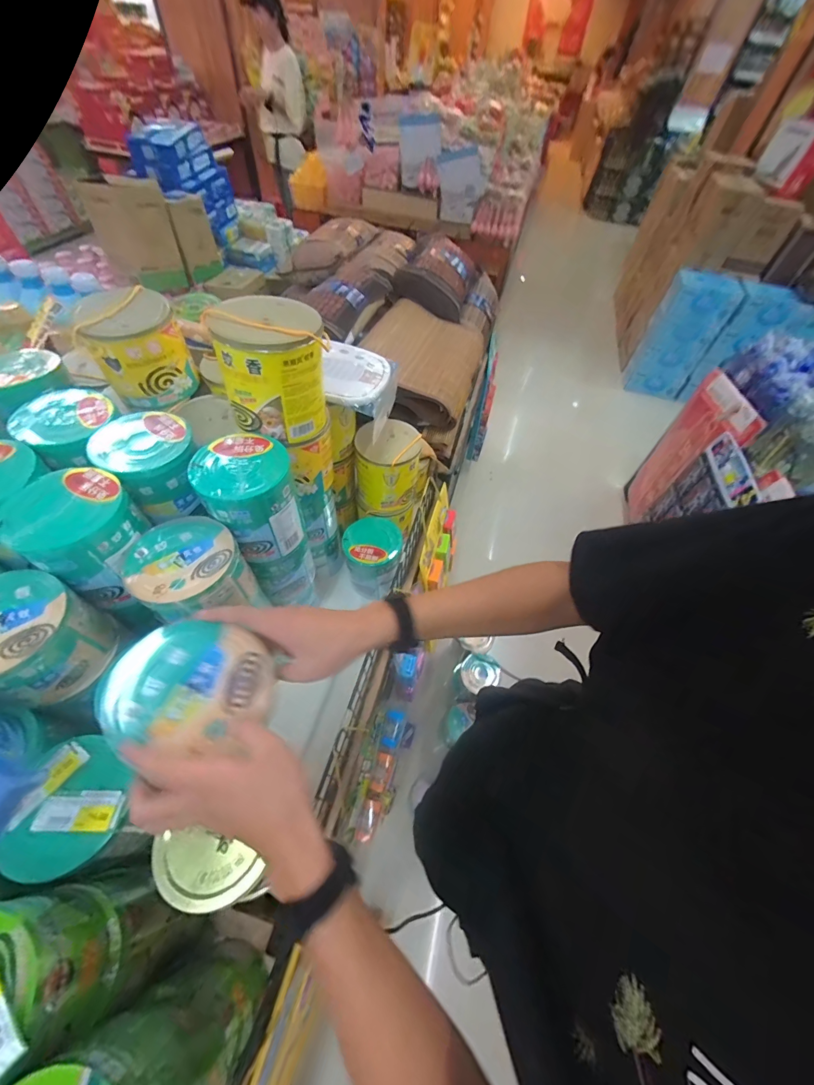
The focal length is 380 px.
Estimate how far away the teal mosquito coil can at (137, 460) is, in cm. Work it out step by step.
Edge pixels: (86, 449), (196, 449)
True span ≈ 16.9 cm
Span in the image = 196 - 86 = 110 px
Distance = focal length · true span / span in the image = 380 · 16.9 / 110 = 58.4 cm
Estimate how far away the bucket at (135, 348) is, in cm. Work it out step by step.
Edge pixels: (106, 291), (163, 410)
True span ≈ 22.8 cm
Span in the image = √((163 - 106)² + (410 - 291)²) = 132 px
Distance = focal length · true span / span in the image = 380 · 22.8 / 132 = 65.6 cm
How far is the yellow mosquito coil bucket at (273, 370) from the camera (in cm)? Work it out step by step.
Edge pixels: (282, 297), (283, 444)
True span ≈ 21.8 cm
Span in the image = √((283 - 282)² + (444 - 297)²) = 147 px
Distance = focal length · true span / span in the image = 380 · 21.8 / 147 = 56.4 cm
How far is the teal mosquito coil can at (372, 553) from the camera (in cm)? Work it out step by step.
Edge pixels: (371, 516), (371, 601)
True span ≈ 20.2 cm
Span in the image = 601 - 516 = 85 px
Distance = focal length · true span / span in the image = 380 · 20.2 / 85 = 90.3 cm
